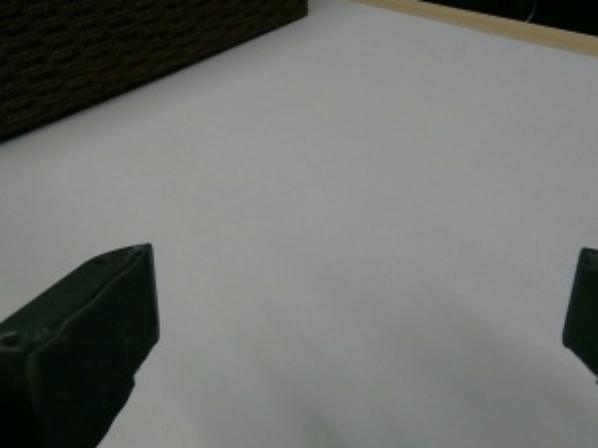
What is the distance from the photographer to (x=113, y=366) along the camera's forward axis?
0.243 ft

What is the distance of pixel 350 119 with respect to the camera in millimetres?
330

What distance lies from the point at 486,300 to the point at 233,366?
12.2 cm

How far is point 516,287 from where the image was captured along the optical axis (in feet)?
0.67

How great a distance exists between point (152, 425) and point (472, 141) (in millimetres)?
255

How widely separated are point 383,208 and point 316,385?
0.380ft

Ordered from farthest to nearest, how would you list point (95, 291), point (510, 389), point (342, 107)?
point (342, 107) → point (510, 389) → point (95, 291)

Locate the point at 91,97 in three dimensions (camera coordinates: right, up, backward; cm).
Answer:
(-18.3, 11.2, -38.7)

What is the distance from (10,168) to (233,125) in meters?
0.17

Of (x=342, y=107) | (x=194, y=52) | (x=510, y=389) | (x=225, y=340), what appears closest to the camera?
(x=510, y=389)

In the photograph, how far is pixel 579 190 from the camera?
0.802 ft

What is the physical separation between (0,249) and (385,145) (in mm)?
259

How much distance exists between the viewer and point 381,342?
193 millimetres

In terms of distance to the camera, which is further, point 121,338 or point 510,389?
point 510,389

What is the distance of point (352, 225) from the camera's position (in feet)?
0.82

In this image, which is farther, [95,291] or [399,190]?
[399,190]

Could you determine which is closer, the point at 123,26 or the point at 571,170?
the point at 571,170

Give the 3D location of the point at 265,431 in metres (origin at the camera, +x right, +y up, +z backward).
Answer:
(-0.013, -0.084, -0.173)

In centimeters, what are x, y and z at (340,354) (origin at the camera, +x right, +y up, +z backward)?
(1.9, -5.9, -19.2)

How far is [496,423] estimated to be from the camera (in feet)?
0.53

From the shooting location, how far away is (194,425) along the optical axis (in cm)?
17.9

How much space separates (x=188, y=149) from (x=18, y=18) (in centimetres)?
15.9

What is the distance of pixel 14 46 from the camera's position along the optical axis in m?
0.33
